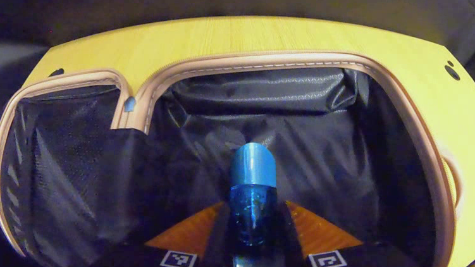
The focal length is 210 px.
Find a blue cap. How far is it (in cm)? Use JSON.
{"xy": [253, 162], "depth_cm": 15.3}
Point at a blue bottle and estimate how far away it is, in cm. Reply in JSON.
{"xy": [253, 197], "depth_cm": 13.3}
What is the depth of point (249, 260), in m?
0.102
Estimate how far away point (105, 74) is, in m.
0.152
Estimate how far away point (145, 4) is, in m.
0.257
